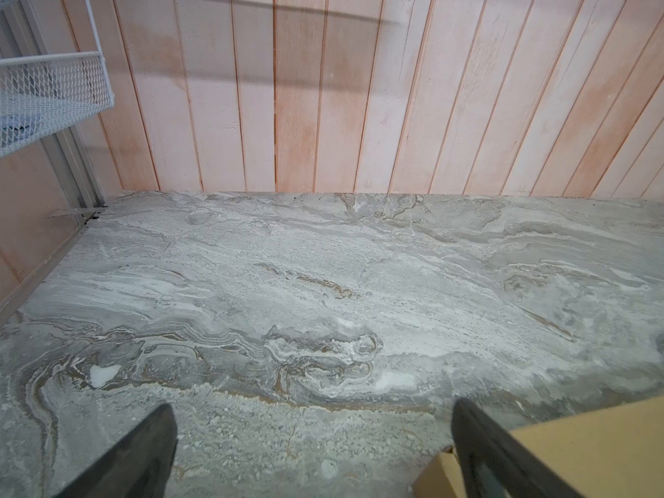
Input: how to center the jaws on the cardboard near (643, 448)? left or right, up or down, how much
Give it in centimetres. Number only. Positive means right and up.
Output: 18.3, -6.8
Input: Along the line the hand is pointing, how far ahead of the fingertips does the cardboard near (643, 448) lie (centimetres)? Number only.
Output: 2.9
